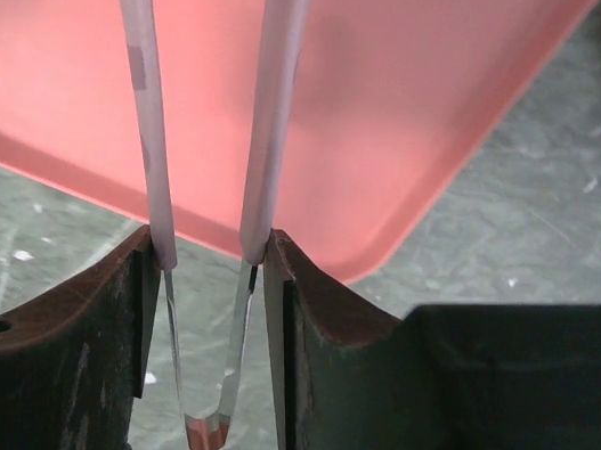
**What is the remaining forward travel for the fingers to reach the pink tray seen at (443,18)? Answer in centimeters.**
10.0cm

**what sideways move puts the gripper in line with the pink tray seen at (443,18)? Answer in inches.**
right by 3.6in

